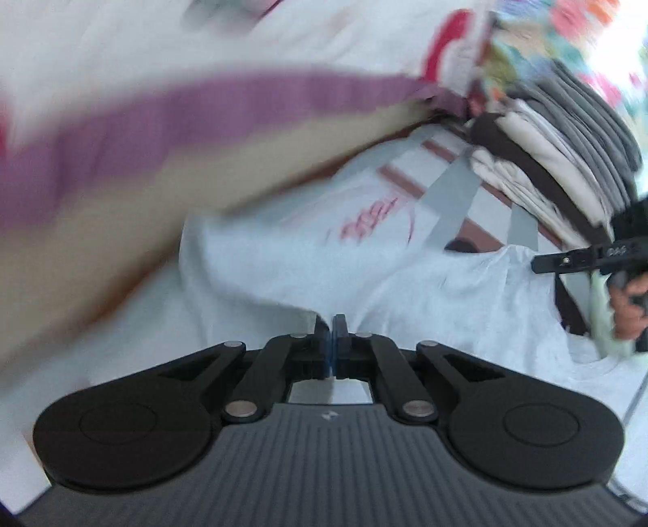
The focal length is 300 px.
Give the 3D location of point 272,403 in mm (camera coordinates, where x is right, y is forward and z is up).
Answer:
(-14, 68, -33)

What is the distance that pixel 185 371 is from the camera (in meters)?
0.081

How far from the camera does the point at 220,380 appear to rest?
78mm

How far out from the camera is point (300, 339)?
0.109 meters

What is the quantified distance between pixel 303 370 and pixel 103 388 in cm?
6.7

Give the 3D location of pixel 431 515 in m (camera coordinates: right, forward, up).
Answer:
(0.016, 0.034, -0.039)

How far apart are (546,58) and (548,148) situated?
454 mm

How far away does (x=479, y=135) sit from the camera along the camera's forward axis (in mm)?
464

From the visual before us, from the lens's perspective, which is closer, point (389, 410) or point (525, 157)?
point (389, 410)

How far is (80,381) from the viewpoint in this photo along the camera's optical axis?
0.147 m

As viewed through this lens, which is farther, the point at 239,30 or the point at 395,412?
the point at 239,30

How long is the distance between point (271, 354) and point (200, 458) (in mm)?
48

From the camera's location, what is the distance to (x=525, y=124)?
38.9 cm

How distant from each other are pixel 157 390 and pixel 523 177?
0.552 m

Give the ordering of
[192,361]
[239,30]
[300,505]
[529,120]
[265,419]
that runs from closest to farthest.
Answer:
[300,505] < [265,419] < [192,361] < [239,30] < [529,120]

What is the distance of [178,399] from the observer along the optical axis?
0.062 meters

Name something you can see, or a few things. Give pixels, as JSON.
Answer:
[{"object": "white T-shirt", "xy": [365, 260]}]

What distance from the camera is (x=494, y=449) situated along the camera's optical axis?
0.046 meters
